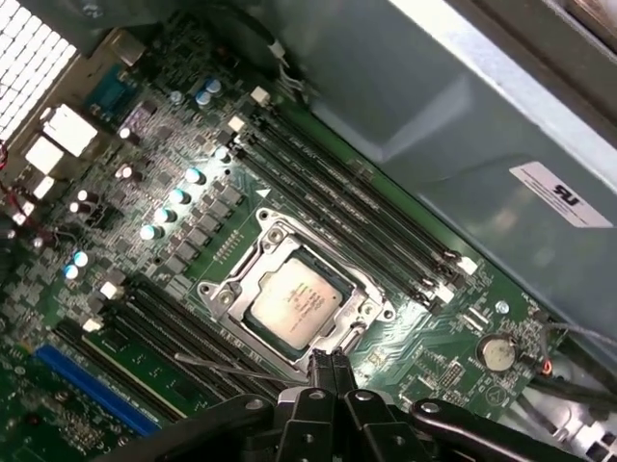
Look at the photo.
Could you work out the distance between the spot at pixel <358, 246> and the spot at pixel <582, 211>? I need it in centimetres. Roughly 12.1 centimetres
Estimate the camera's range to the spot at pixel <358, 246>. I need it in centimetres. Roughly 22.2 centimetres
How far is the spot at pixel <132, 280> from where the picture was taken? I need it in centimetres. Roughly 21.1 centimetres
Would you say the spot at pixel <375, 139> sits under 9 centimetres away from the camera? No
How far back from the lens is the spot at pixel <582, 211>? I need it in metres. Roughly 0.114 metres
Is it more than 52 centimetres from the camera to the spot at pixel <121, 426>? No
